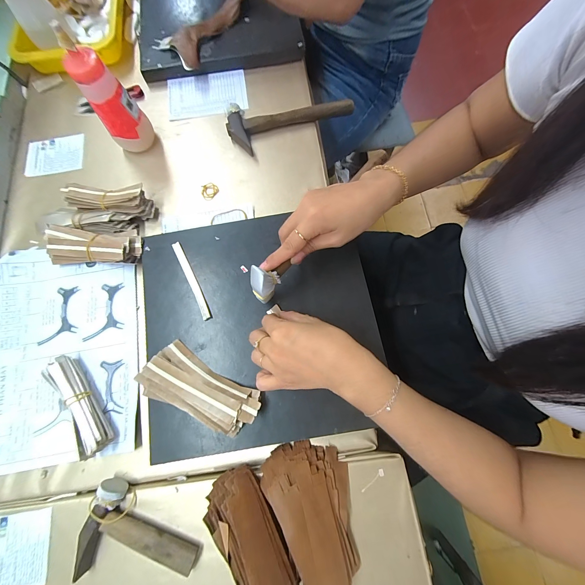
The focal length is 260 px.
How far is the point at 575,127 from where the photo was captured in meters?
0.148

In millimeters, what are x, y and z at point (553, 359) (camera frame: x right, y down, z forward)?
(179, 46, 176)

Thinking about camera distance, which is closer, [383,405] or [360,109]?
[383,405]

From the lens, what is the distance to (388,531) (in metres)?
0.288

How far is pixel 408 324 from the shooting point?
1.285ft

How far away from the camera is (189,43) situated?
0.445m

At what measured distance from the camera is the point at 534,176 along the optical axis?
0.564 ft

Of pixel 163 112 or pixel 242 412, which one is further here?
pixel 163 112

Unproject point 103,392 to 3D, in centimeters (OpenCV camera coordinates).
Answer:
(-25.4, 13.4, 34.5)

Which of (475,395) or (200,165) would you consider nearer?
(475,395)

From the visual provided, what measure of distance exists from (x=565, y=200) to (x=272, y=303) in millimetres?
283

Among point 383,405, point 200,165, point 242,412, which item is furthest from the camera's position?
point 200,165

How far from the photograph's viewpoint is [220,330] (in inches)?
13.42

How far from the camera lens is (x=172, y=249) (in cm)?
36.7

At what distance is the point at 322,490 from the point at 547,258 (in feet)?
0.998

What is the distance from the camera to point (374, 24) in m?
0.511

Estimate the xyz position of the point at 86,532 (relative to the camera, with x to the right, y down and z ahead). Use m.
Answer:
(-0.231, 0.268, 0.287)

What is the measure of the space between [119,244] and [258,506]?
376 millimetres

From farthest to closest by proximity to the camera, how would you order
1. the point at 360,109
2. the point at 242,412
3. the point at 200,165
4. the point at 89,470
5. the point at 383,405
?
the point at 360,109 → the point at 200,165 → the point at 89,470 → the point at 242,412 → the point at 383,405

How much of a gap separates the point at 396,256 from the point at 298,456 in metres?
0.361

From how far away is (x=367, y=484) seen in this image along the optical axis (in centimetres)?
30.3

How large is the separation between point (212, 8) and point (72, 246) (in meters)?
0.532

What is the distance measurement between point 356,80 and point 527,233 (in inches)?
22.26
